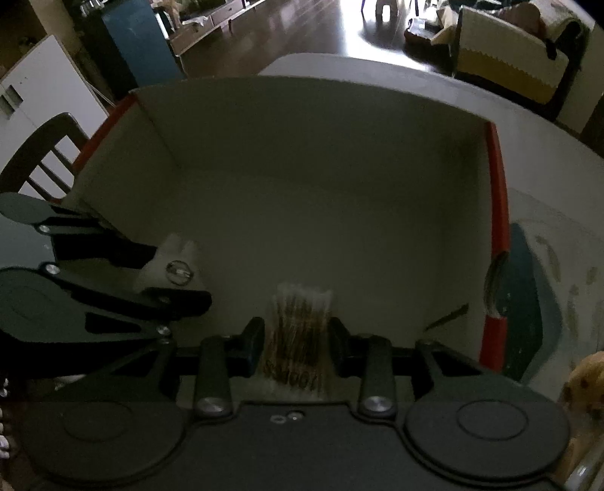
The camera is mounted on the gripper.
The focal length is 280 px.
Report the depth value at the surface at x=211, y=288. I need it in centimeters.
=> 22.0
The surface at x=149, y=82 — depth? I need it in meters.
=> 1.508
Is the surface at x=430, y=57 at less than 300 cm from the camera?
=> yes
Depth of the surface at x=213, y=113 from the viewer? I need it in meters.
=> 0.203
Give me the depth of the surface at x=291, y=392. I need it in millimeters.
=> 161
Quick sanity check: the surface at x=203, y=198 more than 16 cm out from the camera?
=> yes
